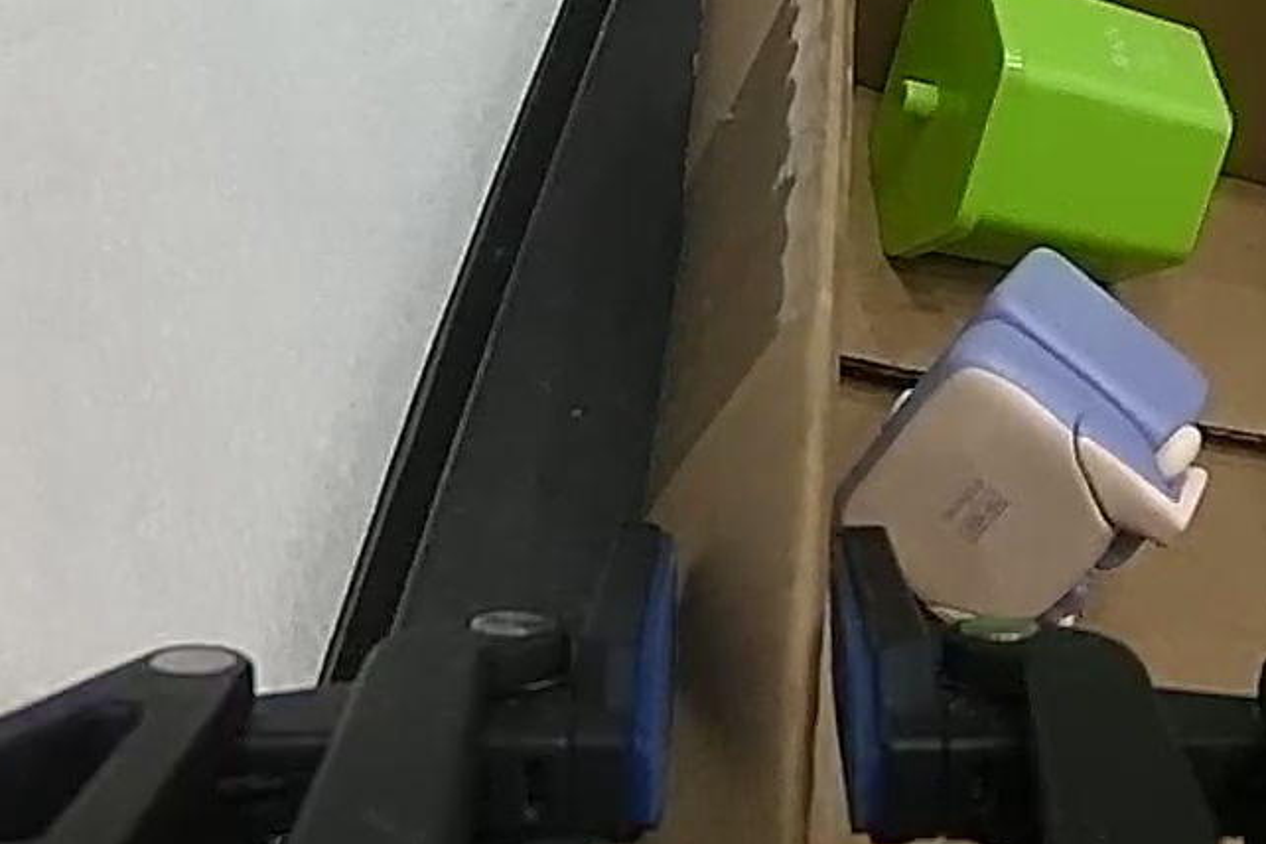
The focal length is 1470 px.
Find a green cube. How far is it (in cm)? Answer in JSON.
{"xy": [1042, 119], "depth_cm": 24.9}
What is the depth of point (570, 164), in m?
0.285
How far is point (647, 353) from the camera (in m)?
0.266
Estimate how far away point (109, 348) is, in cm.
24.1
